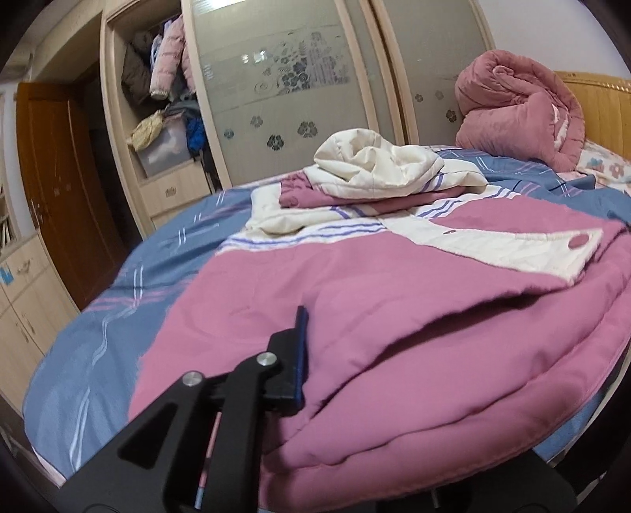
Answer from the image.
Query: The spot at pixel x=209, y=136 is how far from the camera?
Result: It's 99.7 cm away.
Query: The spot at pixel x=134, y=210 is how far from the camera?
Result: It's 106.4 cm away.
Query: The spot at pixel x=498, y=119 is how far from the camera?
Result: It's 64.7 cm away.
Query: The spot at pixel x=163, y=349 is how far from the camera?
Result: It's 13.9 cm away.
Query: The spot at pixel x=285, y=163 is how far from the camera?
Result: It's 112.3 cm away.
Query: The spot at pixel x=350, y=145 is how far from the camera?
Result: It's 41.1 cm away.
